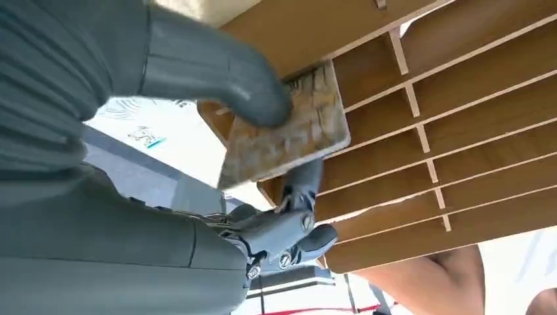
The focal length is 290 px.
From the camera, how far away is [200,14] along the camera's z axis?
0.598 feet

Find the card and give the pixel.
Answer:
[289, 131]

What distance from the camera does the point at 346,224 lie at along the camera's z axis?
231 millimetres

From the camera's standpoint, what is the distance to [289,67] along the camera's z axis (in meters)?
0.150

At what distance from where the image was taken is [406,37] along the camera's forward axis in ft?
0.518

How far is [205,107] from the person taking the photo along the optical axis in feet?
0.533

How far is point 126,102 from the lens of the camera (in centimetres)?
19.8

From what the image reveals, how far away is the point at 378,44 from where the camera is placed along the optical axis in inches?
6.48

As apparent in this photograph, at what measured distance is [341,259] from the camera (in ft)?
0.797

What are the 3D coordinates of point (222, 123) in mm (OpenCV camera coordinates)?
(-33, -21, 169)
